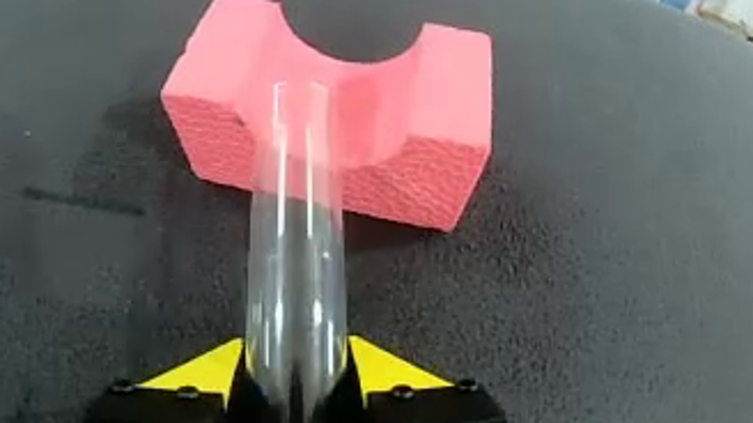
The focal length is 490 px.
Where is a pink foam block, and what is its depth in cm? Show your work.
Position in the image: (414, 127)
Endpoints: (168, 78), (489, 137)
Span in the image = √((489 − 168)² + (137 − 78)²) = 326 px
Actual span ≈ 8.0 cm
Depth = focal length × actual span / span in the image = 490 × 8.0 / 326 = 12.0 cm
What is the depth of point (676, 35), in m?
0.209
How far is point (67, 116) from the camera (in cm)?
16.1
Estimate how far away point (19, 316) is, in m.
0.117
